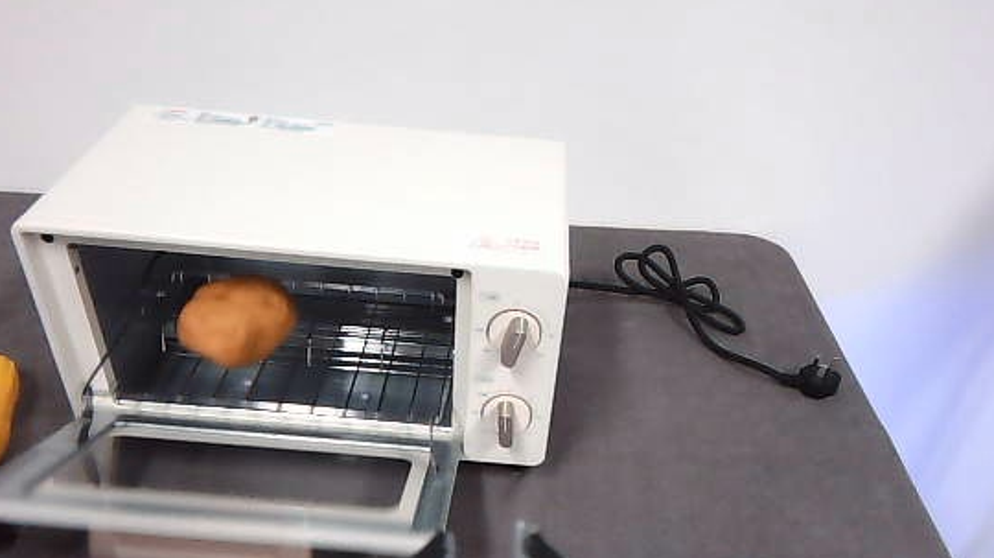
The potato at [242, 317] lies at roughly 59 cm from the camera.
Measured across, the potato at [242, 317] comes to 7 cm.
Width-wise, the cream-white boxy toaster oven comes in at 36 cm.
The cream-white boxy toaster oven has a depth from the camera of 54 cm.
